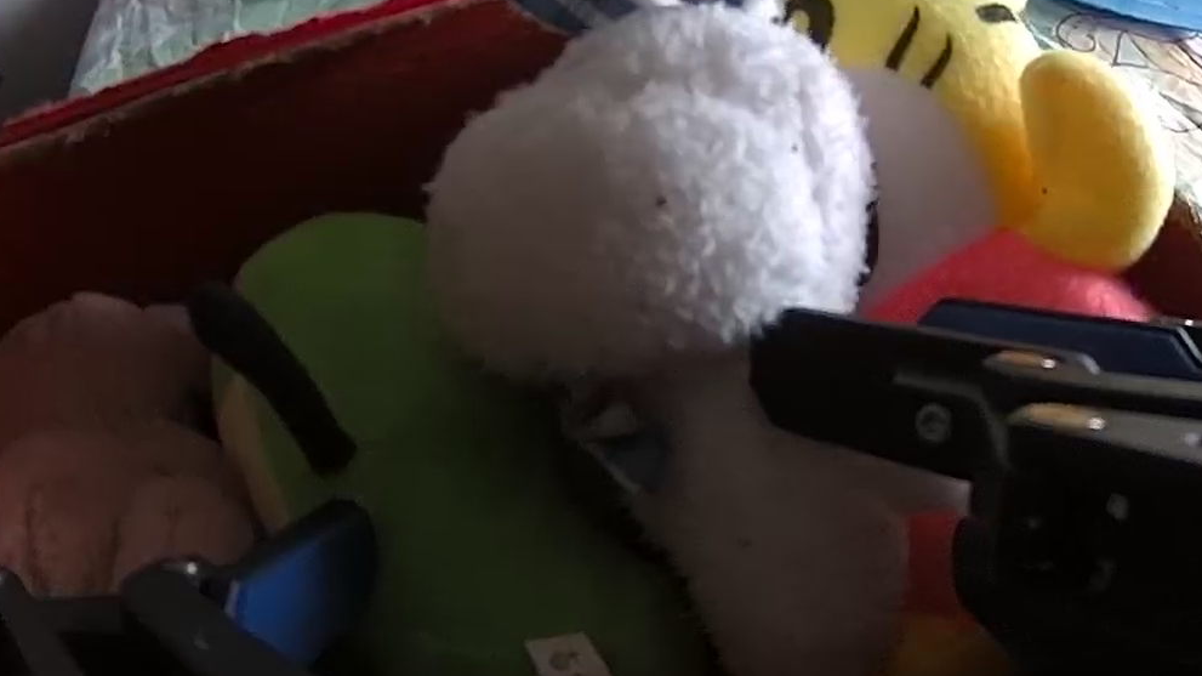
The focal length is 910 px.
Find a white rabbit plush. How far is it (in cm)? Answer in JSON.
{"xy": [676, 185], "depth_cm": 12.7}
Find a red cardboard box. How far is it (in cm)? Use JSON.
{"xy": [143, 191], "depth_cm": 19.6}
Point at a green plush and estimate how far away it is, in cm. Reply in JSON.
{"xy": [494, 562], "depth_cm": 14.1}
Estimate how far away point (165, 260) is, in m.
0.21
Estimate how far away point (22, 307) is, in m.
0.20
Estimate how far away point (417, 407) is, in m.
0.15
